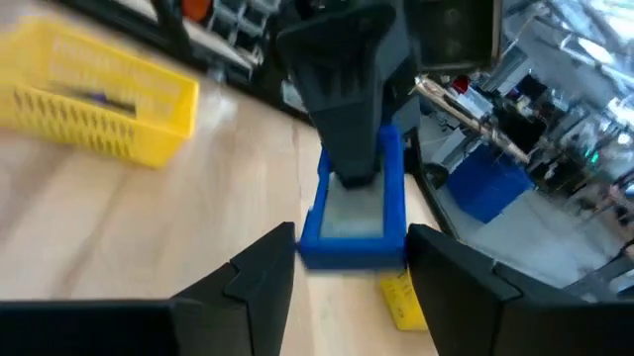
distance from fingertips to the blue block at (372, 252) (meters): 0.016
